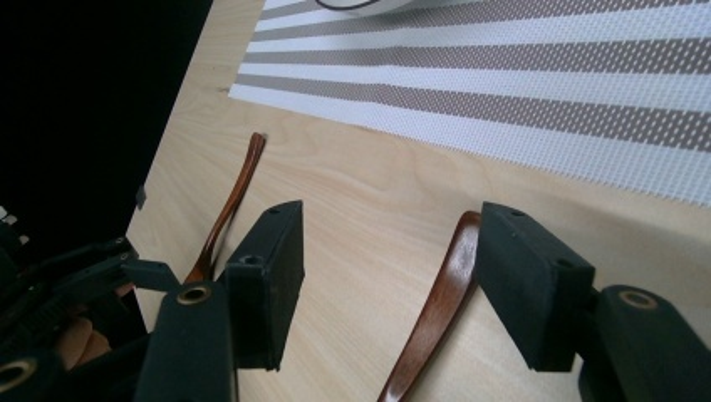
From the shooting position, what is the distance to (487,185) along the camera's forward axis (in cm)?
14.6

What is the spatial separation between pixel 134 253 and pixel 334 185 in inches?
6.65

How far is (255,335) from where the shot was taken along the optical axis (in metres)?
0.073

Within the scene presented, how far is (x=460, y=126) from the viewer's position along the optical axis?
162 mm

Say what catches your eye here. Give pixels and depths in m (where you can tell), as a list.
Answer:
- brown spoon (436, 312): 0.140 m
- white plate (358, 5)

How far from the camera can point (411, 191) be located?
17.2 cm

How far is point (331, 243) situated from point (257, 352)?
0.427 feet

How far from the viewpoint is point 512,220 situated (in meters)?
0.086

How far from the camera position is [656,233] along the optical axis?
0.341ft

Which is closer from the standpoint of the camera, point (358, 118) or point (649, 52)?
point (649, 52)

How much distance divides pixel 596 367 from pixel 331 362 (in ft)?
0.461

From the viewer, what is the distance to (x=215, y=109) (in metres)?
0.394

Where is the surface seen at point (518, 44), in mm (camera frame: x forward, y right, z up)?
(151, 68, 65)

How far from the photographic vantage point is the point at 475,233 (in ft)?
0.447

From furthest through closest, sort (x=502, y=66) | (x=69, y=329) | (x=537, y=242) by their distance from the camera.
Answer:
1. (x=69, y=329)
2. (x=502, y=66)
3. (x=537, y=242)

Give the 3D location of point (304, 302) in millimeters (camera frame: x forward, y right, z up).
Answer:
(208, -29, -58)

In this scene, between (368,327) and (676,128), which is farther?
(368,327)
